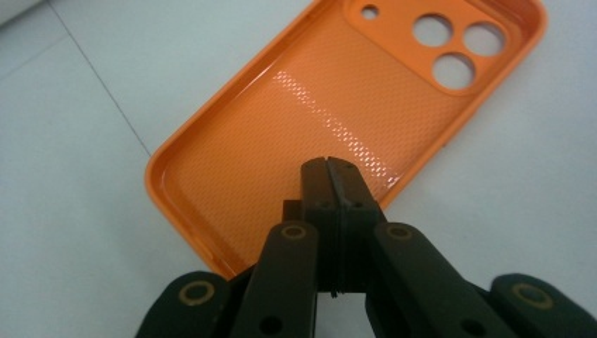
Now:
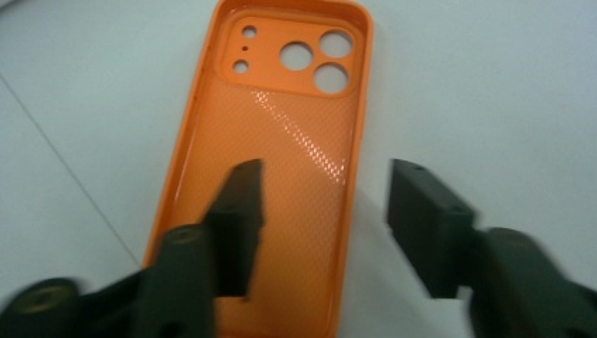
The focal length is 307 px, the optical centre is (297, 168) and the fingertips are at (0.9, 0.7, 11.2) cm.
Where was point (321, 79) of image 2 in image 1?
[443, 67]
